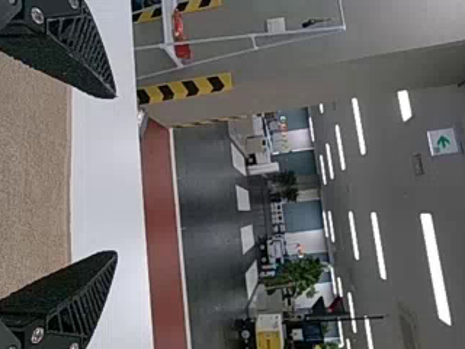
How wide is the small white label at pixel (443, 144) from the gripper's point of view?
0.25 meters.
distance from camera to the small white label at pixel (443, 144)?
2.82 meters.
